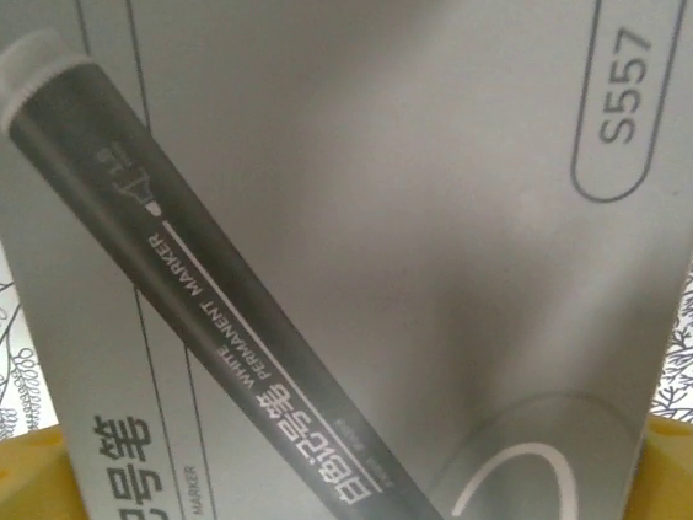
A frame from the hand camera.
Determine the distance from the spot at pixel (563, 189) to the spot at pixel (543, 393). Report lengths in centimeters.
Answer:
About 2.7 centimeters
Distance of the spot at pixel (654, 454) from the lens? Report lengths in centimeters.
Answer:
About 7.1 centimeters
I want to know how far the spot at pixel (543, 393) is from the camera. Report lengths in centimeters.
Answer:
About 6.1 centimeters
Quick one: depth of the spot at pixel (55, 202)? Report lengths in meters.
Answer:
About 0.052 meters
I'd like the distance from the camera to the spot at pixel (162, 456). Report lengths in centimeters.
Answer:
About 6.6 centimeters
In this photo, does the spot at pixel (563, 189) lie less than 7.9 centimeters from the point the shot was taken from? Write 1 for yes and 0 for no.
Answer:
1
